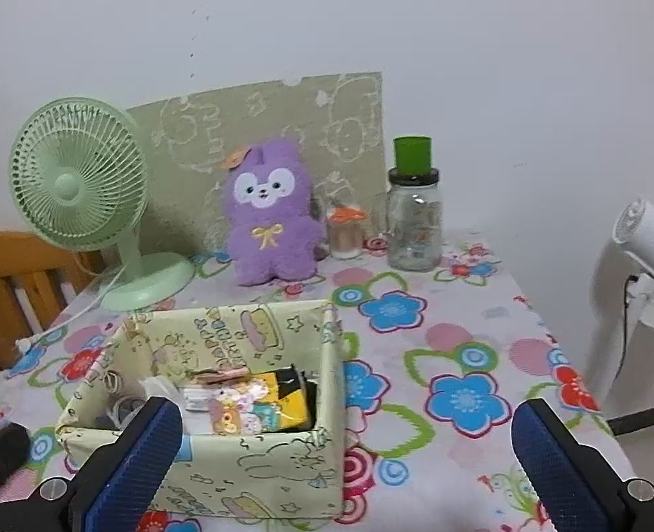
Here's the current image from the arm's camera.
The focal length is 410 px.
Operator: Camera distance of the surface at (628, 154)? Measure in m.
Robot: 0.610 m.
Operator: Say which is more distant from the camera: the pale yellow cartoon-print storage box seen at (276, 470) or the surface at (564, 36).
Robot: The surface at (564, 36) sits farther back.
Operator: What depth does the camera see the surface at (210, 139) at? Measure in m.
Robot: The surface at (210, 139) sits about 0.641 m away.
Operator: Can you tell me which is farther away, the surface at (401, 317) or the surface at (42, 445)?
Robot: I'd go with the surface at (401, 317).
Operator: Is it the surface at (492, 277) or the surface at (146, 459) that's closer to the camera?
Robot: The surface at (146, 459) is closer to the camera.
